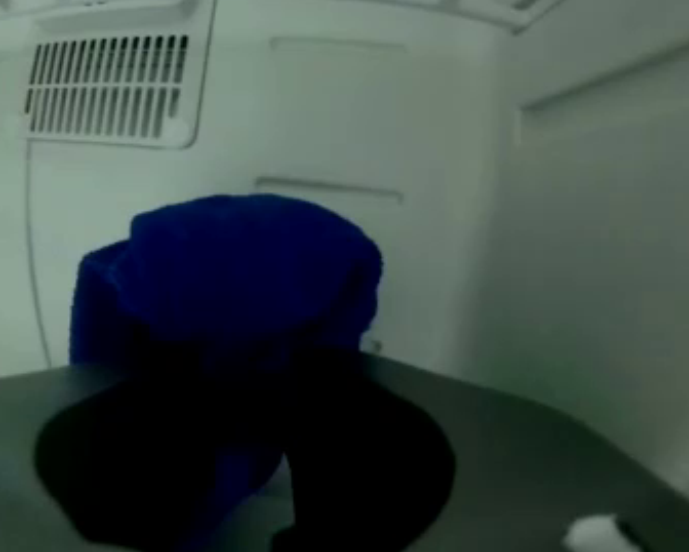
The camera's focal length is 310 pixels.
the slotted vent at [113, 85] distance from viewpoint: 8.9 centimeters
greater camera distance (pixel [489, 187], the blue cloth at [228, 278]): Pixel [489, 187]
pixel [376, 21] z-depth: 9.8 centimeters
